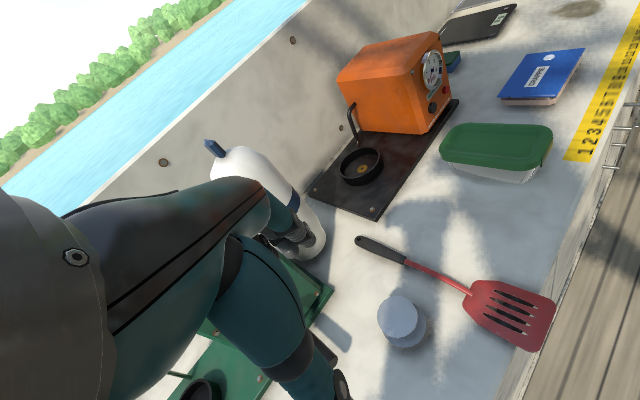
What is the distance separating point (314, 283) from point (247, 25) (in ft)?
78.78

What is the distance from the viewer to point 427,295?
1.455 feet

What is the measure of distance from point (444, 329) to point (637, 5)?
0.85 meters

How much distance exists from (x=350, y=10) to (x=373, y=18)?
9.7cm

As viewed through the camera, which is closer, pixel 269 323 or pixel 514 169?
pixel 269 323

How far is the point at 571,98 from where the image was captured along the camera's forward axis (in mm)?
543

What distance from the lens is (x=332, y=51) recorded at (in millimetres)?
728

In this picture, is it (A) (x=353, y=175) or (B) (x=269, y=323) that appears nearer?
(B) (x=269, y=323)

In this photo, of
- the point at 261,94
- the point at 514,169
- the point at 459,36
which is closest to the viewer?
the point at 514,169

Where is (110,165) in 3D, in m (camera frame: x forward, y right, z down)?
(11.682, -9.102, -1.499)

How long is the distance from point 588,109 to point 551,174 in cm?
17.0

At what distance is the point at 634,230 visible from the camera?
3.514 feet

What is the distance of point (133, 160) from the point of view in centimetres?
50.3

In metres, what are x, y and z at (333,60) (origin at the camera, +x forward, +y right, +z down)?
(0.737, 0.037, -0.382)

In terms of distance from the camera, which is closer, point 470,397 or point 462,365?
point 470,397

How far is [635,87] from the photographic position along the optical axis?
0.79 meters

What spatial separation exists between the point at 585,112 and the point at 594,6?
0.41 m

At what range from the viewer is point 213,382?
507 mm

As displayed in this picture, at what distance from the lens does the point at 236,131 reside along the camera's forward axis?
2.008 ft

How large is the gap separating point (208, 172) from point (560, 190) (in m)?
0.66

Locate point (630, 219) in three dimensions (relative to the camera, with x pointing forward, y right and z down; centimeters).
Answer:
(109.9, 126.9, 8.0)

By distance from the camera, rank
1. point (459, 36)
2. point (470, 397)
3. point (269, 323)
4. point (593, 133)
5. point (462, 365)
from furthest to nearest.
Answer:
point (459, 36), point (593, 133), point (462, 365), point (470, 397), point (269, 323)

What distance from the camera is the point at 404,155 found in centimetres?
65.6
